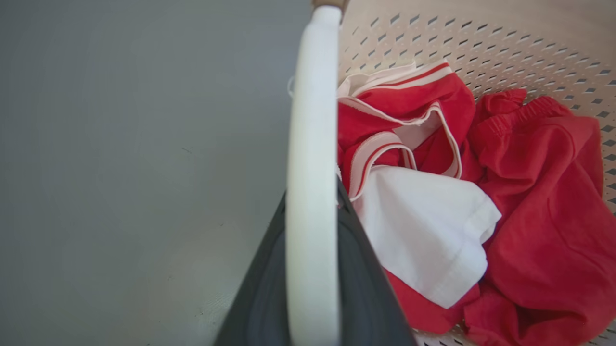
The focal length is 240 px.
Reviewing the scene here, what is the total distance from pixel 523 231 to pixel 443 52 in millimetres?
120

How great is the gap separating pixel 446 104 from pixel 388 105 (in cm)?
4.2

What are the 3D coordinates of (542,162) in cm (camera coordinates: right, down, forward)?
(14.4, -0.3, 13.7)

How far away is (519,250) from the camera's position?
0.449ft

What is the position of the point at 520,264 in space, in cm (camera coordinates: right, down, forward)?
(12.9, 5.9, 13.5)

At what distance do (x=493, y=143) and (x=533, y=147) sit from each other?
2.2 cm

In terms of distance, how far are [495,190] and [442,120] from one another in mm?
55

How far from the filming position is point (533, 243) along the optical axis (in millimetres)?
136

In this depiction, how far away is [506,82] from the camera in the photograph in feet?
0.540

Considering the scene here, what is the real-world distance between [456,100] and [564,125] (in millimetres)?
66

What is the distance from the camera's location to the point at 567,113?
0.152 m

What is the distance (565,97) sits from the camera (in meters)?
0.166

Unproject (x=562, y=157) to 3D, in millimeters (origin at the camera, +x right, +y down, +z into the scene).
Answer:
(154, -5, 133)

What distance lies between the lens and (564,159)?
0.434ft

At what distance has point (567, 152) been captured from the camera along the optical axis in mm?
132

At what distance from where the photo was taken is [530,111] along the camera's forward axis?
0.162m

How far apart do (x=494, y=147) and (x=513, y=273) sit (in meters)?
0.080

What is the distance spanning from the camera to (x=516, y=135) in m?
0.153
